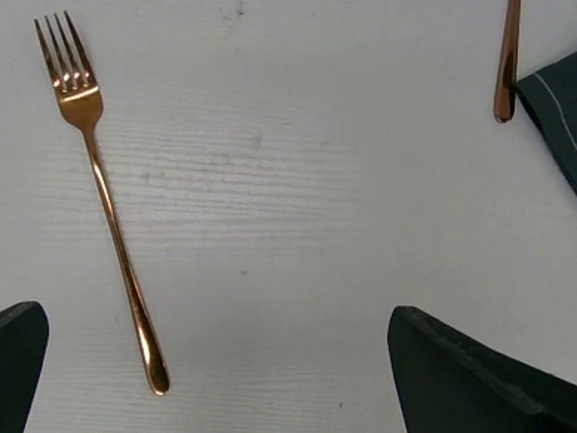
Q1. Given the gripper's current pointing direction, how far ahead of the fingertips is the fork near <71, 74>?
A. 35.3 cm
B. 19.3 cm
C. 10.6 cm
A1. B

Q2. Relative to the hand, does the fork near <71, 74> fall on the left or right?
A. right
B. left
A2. B

